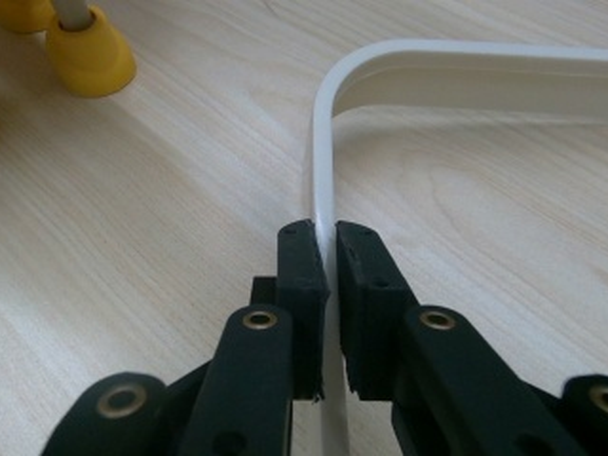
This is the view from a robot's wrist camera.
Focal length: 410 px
### depth of point (403,295)
7.5 centimeters from the camera.

### Estimate the distance that separates point (472,329) and point (361,301).
1.9 centimeters

### Depth of point (12,225) from the viewer?
15.3 centimeters, roughly.

### whats closer to the camera point (124,50) or point (472,329)
Point (472,329), I think.

